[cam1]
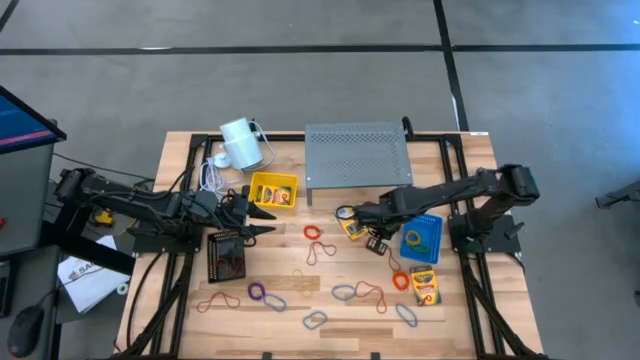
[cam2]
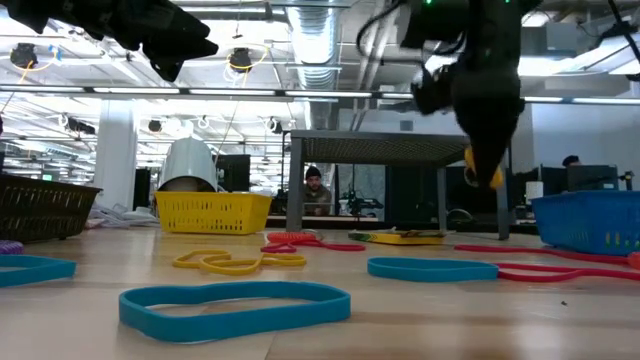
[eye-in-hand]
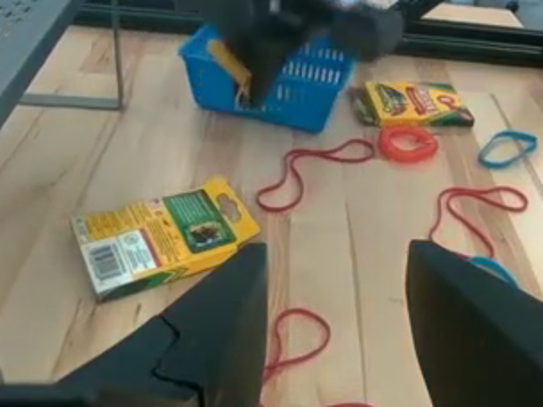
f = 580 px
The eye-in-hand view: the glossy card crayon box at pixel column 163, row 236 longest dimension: 11.4 centimeters
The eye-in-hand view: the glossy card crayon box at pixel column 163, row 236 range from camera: 39.6 centimeters
